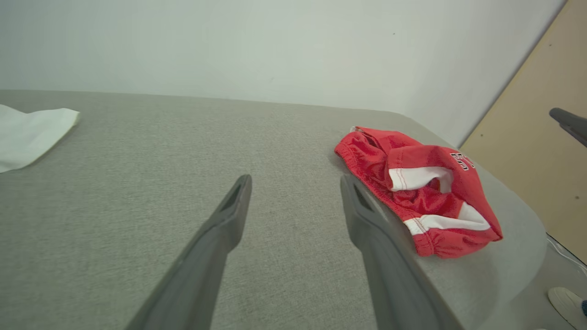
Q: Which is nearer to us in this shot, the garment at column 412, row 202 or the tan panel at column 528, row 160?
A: the garment
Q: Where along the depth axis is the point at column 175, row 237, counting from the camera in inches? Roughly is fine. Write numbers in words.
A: eight inches
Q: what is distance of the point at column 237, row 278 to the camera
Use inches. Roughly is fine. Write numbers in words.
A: seven inches
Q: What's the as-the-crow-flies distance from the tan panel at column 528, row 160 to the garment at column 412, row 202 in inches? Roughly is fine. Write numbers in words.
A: fifty inches
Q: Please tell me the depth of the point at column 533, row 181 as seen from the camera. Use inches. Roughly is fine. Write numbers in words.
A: forty inches
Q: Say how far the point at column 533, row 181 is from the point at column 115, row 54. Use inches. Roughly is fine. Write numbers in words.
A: sixty-six inches
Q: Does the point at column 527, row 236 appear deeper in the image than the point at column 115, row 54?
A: no
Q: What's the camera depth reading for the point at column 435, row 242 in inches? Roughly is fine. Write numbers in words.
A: nine inches
